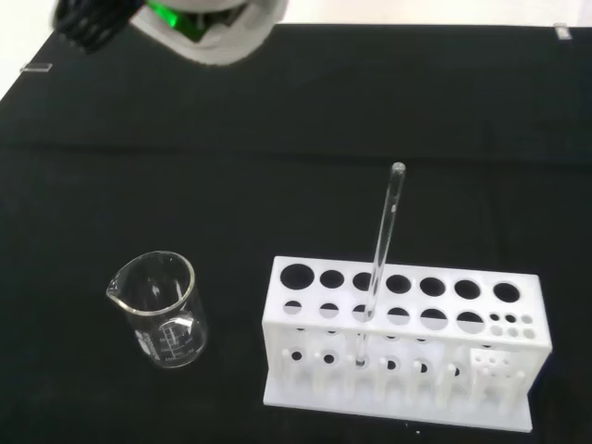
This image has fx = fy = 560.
I'm about to grab the rack. How wide is it? Answer: 0.133 m
Which is nearer to us in this shot, the rack or the rod? Answer: the rod
Please estimate the real-world length of the rack, taking its longest visible dimension. Answer: 0.225 m
I'd like to know the distance between the rack at x=408, y=351 and the rod at x=382, y=251. Answer: 0.157 m
